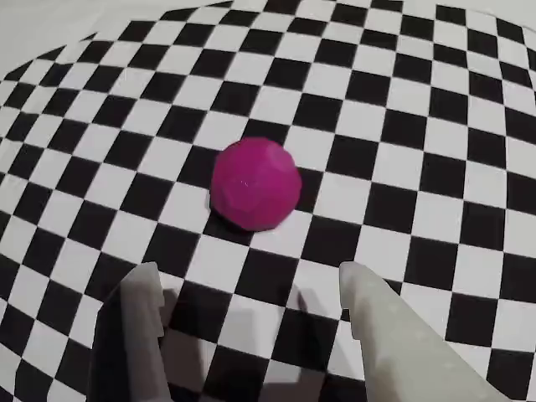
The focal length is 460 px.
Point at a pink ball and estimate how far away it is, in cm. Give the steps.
Position in the image: (255, 186)
Edge pixels: (246, 229), (266, 139)
Span in pixels = sqrt((266 - 246)^2 + (229 - 139)^2) = 92 px
Actual span ≈ 3.4 cm
Distance from the camera = focal length * actual span / span in pixels = 460 * 3.4 / 92 = 17.0 cm
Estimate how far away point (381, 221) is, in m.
0.180
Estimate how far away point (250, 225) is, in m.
0.165
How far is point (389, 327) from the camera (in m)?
0.090
